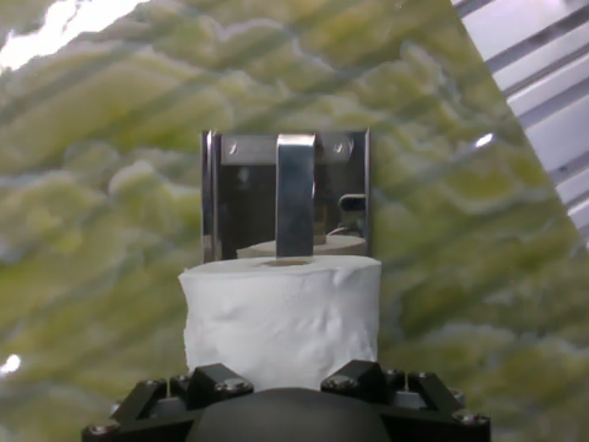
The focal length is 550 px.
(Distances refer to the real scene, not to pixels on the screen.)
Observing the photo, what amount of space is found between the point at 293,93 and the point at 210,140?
59 mm

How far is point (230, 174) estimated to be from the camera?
0.337 metres

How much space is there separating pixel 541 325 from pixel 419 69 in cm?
17.4

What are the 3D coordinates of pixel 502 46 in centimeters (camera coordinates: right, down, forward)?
(12.8, -10.7, 34.0)

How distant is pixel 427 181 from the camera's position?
0.340 metres

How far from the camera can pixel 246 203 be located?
1.105ft

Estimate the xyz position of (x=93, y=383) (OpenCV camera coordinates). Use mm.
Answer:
(-122, 99, 341)

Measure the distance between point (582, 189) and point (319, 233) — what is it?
0.537 feet

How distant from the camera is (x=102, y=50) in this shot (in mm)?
340

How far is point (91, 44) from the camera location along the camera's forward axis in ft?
1.116

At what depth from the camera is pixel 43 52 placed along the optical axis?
0.340 metres

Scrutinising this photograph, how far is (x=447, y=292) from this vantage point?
0.340 metres

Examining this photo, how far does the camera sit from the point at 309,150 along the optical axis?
26.6 cm

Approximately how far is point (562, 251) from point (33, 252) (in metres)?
0.323

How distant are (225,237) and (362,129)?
107mm

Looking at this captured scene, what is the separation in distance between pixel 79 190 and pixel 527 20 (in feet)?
0.964

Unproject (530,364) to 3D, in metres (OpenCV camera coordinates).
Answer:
(0.144, 0.087, 0.340)

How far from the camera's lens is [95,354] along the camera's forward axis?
341 mm
